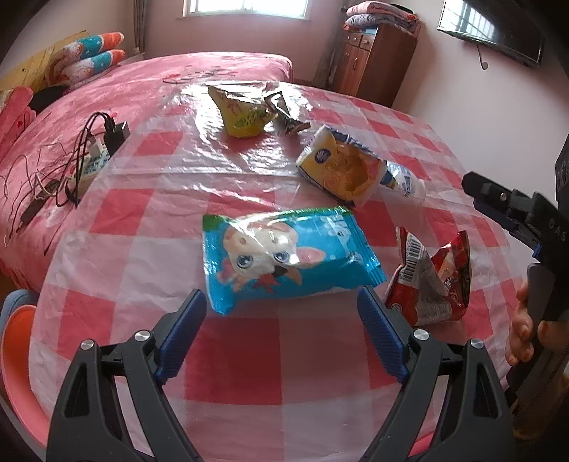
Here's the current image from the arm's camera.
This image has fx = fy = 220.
(1) In this picture, how far from the camera is point <123, 217>?
Solution: 0.153 meters
(2) Please tell me the depth of point <411, 383> as seen from the camera.
Solution: 0.045 meters
(3) Point <202, 173> is less than 0.13 meters from camera, true? Return a boolean.
Solution: false
(4) Between point <425, 118> and point <253, 249>, which is further from where the shot was taken?
Solution: point <425, 118>
